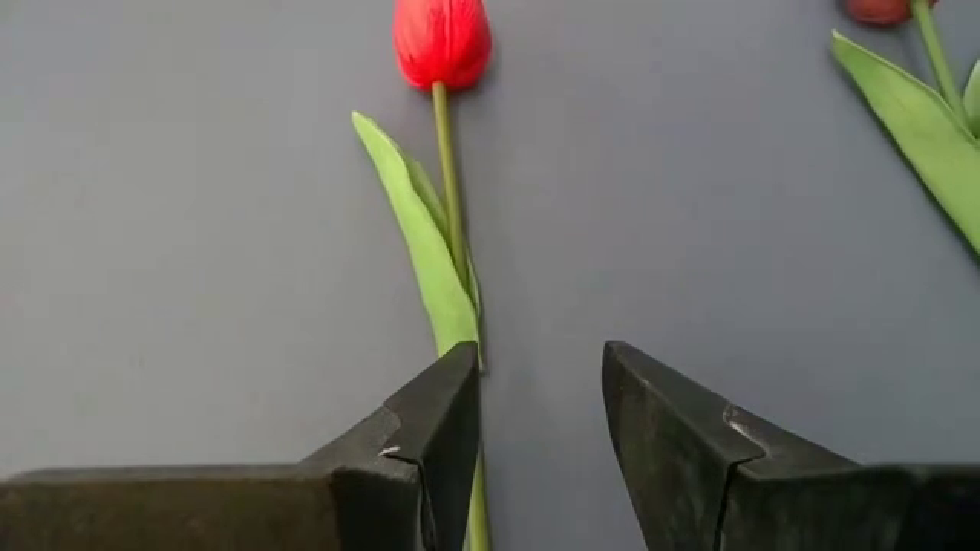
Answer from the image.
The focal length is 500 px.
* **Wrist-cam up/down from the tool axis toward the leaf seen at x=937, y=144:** Up.
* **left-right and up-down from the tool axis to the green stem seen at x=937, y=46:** 14.5 cm right, then 7.3 cm up.
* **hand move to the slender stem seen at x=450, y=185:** 2.5 cm left, then 2.9 cm up, then 6.7 cm forward.
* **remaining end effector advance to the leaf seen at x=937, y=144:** 6.7 cm.
